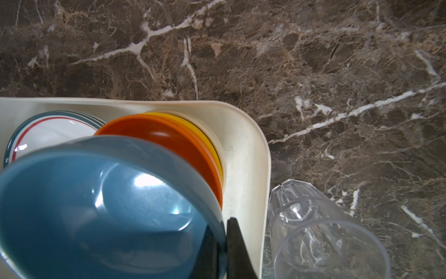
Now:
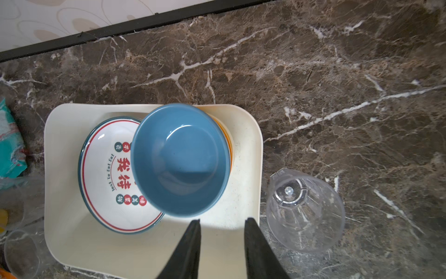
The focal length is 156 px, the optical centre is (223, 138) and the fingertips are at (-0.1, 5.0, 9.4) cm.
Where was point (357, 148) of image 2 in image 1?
[388, 154]
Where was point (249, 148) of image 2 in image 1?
[246, 153]
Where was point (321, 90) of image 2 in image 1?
[349, 73]
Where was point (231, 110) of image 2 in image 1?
[221, 108]
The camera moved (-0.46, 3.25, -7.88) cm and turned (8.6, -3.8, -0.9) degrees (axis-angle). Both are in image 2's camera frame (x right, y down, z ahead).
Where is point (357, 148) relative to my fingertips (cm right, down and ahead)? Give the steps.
Match in image 1: (388, 154)
Lens distortion: small
Without the rotation = (388, 154) rotated by (-8.6, 3.8, 0.9) degrees = (417, 184)
Disparity in x = 417 − 357 = 60 px
Pixels from centre = 417 − 223 = 194 px
Depth = (focal length × move right − pixels from centre × move ahead) ÷ disparity = (156 × (-0.46) − 194 × (-7.88)) ÷ 60 = (-71.76 − (-1528.72)) ÷ 60 = 1456.96 ÷ 60 = 24.3 cm
Right of the camera = (x − centre x) × depth ÷ focal length = (357 − 223) × 24.3 ÷ 156 = 20.9 cm
Down from the camera = (y − centre y) × depth ÷ focal length = (148 − 138) × 24.3 ÷ 156 = 1.6 cm
From the fingertips = (right, down, depth) − fingertips = (20.9, 1.6, 24.3) − (-0.1, 5.0, 9.4) = (21.0, -3.4, 14.9) cm
Between the fingers? no
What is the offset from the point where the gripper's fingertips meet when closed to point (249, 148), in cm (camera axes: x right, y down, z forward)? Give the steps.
Match in image 1: (246, 153)
Lens distortion: small
Without the rotation = (246, 153) rotated by (-8.6, 3.8, 0.9) degrees = (257, 178)
Disparity in y = 178 − 148 = 30 px
Pixels from centre = 178 − 138 = 40 px
Depth = (focal length × move down − pixels from centre × move ahead) ÷ disparity = (156 × 3.25 − 40 × (-7.88)) ÷ 30 = (507 − (-315.2)) ÷ 30 = 822.2 ÷ 30 = 27.4 cm
Right of the camera = (x − centre x) × depth ÷ focal length = (249 − 223) × 27.4 ÷ 156 = 4.6 cm
Down from the camera = (y − centre y) × depth ÷ focal length = (148 − 138) × 27.4 ÷ 156 = 1.8 cm
From the fingertips = (right, down, depth) − fingertips = (4.6, 1.8, 27.4) − (-0.1, 5.0, 9.4) = (4.7, -3.2, 18.0) cm
Between the fingers? no
